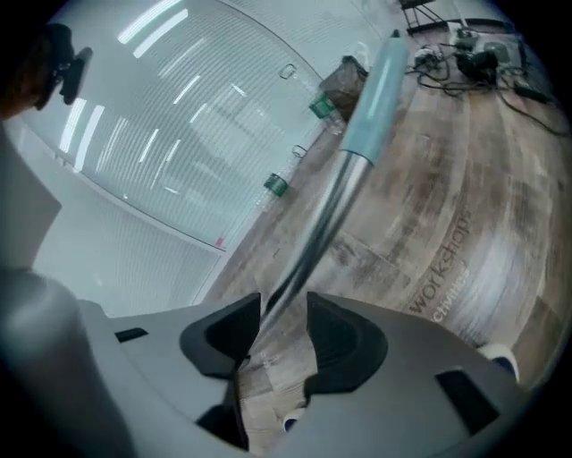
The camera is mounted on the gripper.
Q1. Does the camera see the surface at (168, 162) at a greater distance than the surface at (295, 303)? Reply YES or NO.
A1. YES.

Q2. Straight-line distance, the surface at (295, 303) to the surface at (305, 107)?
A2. Roughly 835 millimeters.

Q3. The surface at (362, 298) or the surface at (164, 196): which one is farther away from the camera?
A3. The surface at (164, 196).

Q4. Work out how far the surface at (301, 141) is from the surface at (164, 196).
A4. Roughly 703 millimeters.

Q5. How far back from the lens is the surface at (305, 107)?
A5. Roughly 553 millimeters.

